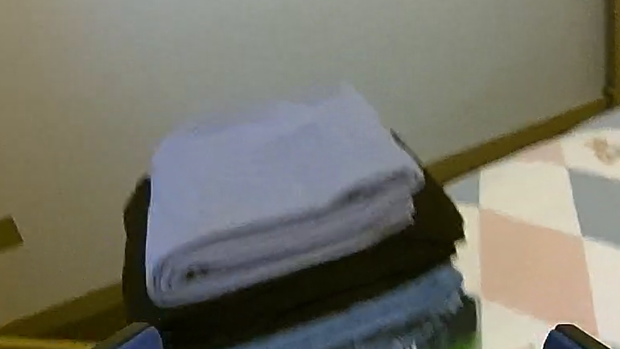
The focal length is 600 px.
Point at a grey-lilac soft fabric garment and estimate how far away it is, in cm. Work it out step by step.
Location: (283, 188)
Opposite edges: (148, 229), (400, 147)
Apparent size = sqrt((400 - 148)**2 + (229 - 147)**2) = 265 px
Actual size ~ 20.6 cm
Distance from the camera = focal length * actual size / apparent size = 600 * 20.6 / 265 = 46.6 cm
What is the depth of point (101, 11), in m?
1.272
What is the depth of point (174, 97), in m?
1.442
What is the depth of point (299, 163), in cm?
47.9
